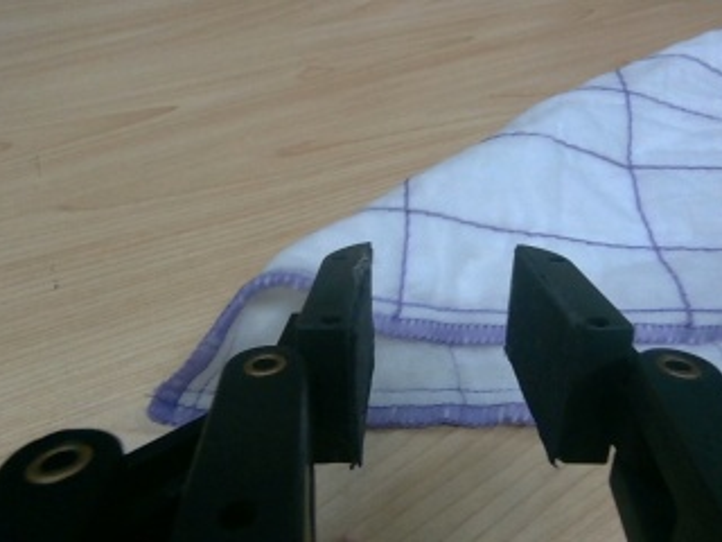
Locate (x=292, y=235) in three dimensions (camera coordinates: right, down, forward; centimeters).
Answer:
(-2.7, -1.4, 19.8)

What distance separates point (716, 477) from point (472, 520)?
0.10 metres

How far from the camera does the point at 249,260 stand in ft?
0.62

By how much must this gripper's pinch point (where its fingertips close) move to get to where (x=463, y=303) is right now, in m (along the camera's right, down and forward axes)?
(0.018, 0.004, 0.059)

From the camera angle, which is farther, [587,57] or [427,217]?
[587,57]

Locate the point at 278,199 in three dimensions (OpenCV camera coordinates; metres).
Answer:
(-0.034, -0.030, 0.210)

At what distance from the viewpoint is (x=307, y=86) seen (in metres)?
0.26

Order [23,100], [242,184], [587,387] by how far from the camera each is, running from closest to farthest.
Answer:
[587,387]
[242,184]
[23,100]

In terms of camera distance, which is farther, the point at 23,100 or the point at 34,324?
the point at 23,100

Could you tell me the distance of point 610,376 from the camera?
0.07 metres

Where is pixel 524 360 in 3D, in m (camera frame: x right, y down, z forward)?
(0.031, 0.017, 0.091)

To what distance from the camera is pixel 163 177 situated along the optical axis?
0.22 metres

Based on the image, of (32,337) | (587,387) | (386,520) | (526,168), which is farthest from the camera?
(526,168)

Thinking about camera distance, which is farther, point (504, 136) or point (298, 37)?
point (298, 37)

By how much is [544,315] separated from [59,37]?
32.0cm

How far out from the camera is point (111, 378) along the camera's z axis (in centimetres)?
16.2

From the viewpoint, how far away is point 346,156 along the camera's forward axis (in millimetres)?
227

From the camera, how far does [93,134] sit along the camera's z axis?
236 millimetres

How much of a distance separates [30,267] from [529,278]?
0.599 ft

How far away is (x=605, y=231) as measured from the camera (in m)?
0.19

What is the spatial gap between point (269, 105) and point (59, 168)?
9.8cm

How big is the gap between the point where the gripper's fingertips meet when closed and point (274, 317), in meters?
0.07

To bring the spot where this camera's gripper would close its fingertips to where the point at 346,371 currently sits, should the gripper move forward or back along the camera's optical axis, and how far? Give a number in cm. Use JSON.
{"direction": "back", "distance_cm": 3.8}

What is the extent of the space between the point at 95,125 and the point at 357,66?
0.14 metres

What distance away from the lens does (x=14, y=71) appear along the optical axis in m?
0.27

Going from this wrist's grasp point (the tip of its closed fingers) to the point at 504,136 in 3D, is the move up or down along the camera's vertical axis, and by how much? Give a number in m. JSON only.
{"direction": "up", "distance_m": 0.063}

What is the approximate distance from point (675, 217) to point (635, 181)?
0.073 ft
